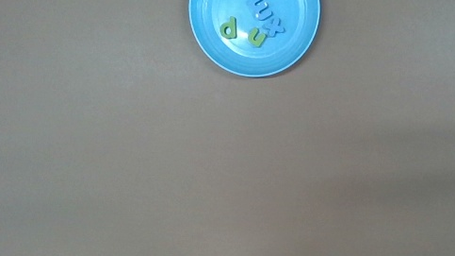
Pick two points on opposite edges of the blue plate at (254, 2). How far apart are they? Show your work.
Physical size ≈ 19.8 cm
Opposite edges: (189, 8), (319, 8)
Apparent size = 319 - 189 = 130 px
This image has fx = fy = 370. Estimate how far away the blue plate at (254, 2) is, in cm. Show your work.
Depth = focal length · physical size / apparent size = 370 · 19.8 / 130 = 56.4 cm
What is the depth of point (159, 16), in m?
0.58
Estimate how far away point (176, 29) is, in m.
0.58
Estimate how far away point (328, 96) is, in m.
0.60
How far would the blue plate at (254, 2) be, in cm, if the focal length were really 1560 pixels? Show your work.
Depth = focal length · physical size / apparent size = 1560 · 19.8 / 130 = 237.6 cm
